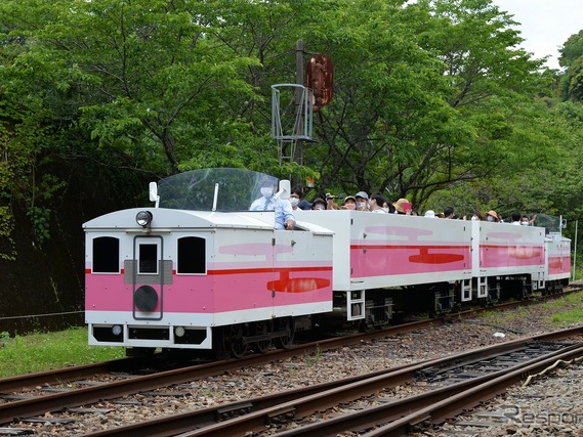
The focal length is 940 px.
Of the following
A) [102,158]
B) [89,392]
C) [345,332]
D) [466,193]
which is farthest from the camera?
[466,193]

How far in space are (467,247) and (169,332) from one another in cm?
1229

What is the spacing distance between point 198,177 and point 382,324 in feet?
20.7

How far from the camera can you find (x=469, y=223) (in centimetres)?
2358

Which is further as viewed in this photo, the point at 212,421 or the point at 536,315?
the point at 536,315

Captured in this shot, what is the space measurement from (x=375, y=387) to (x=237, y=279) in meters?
2.86

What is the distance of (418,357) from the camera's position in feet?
48.7

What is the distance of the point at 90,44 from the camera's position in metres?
20.3

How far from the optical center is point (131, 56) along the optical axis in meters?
20.0

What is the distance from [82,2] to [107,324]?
8.75 meters

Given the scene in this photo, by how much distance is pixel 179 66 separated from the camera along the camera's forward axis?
19.5 meters

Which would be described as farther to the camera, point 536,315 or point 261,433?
point 536,315

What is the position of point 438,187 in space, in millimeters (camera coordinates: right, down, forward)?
(5911, -1240, 37910)

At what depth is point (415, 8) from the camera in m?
32.2

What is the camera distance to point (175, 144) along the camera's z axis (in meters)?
21.4

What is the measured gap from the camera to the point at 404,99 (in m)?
27.7

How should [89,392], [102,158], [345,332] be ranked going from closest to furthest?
[89,392] < [345,332] < [102,158]

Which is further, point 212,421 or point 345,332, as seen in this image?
point 345,332

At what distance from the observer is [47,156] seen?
72.2 feet

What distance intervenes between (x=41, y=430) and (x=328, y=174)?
22787 millimetres

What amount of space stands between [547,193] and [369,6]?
74.2 ft

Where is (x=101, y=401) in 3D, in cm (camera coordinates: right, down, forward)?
(-205, 199, 1022)

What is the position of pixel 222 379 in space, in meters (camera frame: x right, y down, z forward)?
(-0.88, 2.06, 12.04)
